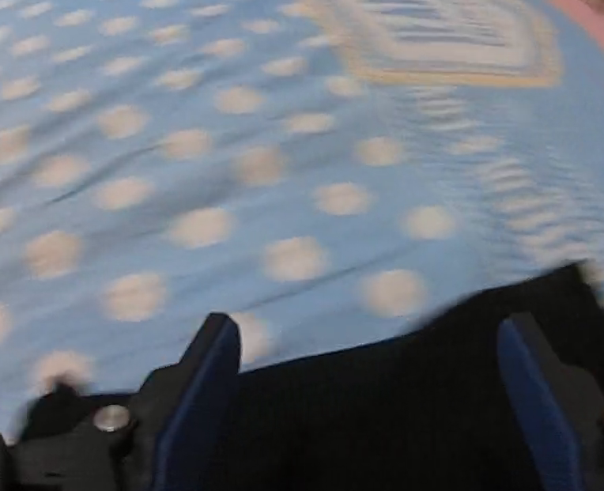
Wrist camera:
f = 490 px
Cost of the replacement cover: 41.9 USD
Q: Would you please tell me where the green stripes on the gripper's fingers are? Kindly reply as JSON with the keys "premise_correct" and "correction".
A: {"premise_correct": false, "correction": "The coloured sides of the gripper's fingers are blue, not green."}
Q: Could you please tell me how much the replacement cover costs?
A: The replacement cover costs 41.9 USD.
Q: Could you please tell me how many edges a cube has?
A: A cube has 12 edges.
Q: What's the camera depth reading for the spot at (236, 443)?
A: 20.1 centimeters.
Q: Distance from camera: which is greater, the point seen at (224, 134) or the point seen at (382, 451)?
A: The point seen at (224, 134).
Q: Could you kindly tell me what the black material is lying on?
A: The black material is lying on the light blue cloth with pale dots.
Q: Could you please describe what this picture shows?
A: A gripper with two dark, blue-sided fingers is at a piece of black fabric, which lies on a patterned cloth.
